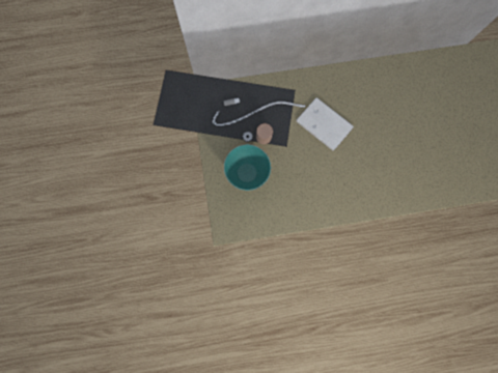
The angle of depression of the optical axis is 79°.
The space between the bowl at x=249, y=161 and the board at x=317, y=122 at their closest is 7 inches.
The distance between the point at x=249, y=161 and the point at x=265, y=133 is 4 inches.
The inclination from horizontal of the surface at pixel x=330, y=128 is 0°.
